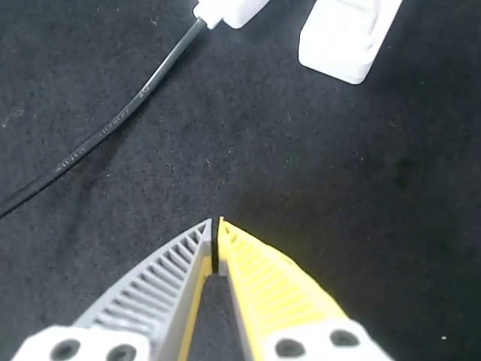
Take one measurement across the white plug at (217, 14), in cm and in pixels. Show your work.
True span ≈ 2.7 cm
Edges: (194, 14), (255, 14)
Apparent span = 255 − 194 = 61 px
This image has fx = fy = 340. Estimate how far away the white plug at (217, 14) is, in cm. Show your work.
Distance from the camera = focal length × true span ÷ apparent span = 340 × 2.7 ÷ 61 = 15.0 cm
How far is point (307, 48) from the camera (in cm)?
13.4
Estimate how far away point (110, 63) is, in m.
0.160
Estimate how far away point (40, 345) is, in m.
0.070
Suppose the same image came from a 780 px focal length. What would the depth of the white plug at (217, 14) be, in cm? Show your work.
Distance from the camera = focal length × true span ÷ apparent span = 780 × 2.7 ÷ 61 = 34.5 cm
